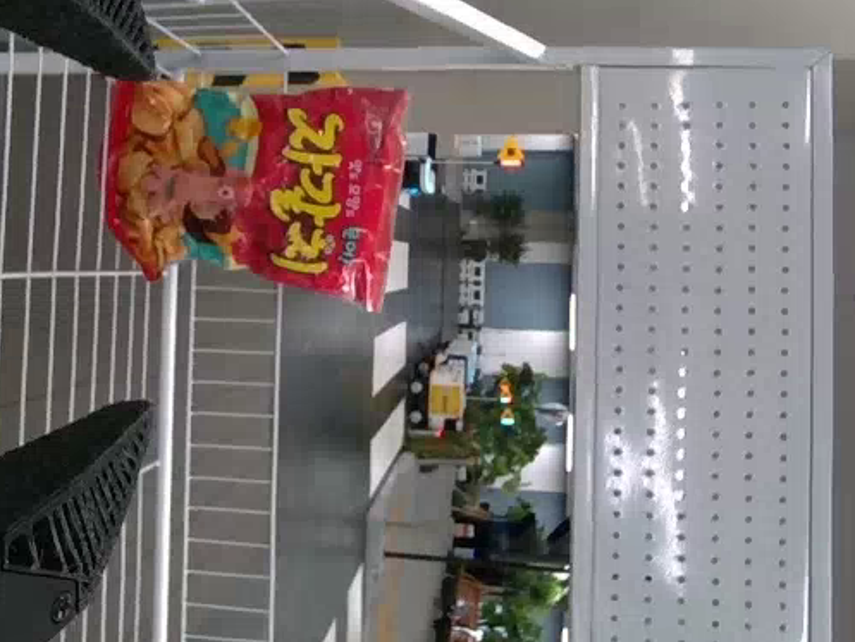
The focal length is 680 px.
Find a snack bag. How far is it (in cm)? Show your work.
Position in the image: (274, 186)
Edges: (105, 171), (395, 202)
Apparent size = sqrt((395 - 105)^2 + (202 - 171)^2) = 292 px
Physical size: about 21.6 cm
Depth = focal length * physical size / apparent size = 680 * 21.6 / 292 = 50.3 cm
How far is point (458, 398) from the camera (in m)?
8.580
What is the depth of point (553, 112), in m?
1.997
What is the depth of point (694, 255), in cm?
52.6
